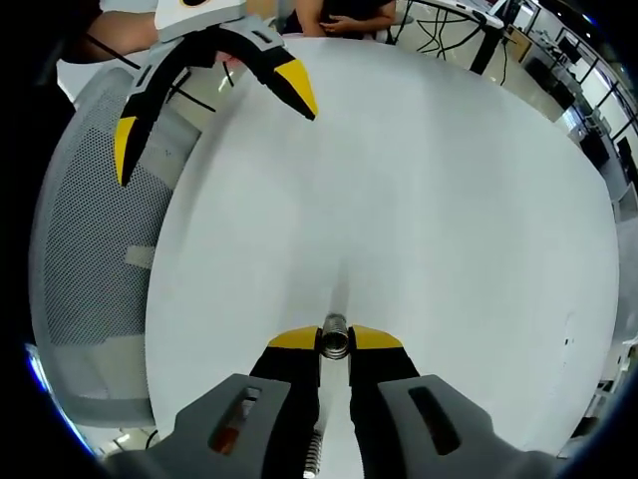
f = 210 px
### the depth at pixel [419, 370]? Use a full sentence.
The camera is separated from pixel [419, 370] by 145 mm.

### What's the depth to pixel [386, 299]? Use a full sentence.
In camera coordinates, pixel [386, 299] has a depth of 163 mm.

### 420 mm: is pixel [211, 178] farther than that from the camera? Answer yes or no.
No.

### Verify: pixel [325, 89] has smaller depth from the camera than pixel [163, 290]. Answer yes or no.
No.

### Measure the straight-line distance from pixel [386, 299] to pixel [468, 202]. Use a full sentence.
The 3D distance between pixel [386, 299] and pixel [468, 202] comes to 132 mm.

